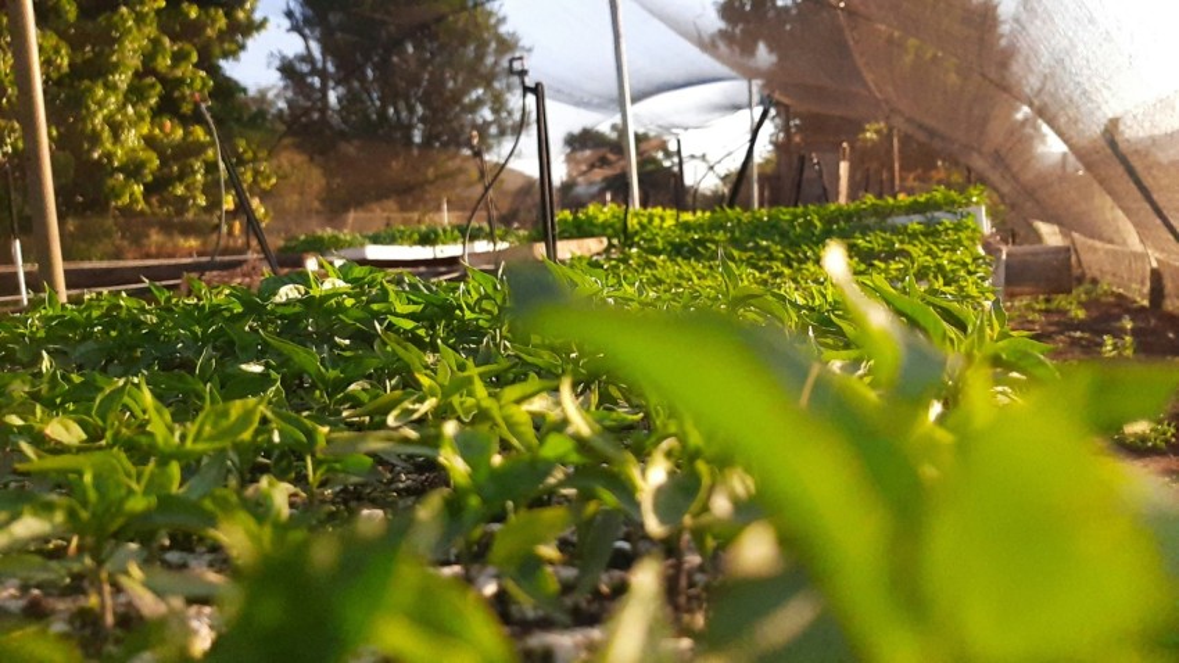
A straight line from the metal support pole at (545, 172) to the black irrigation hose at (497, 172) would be 0.2m long.
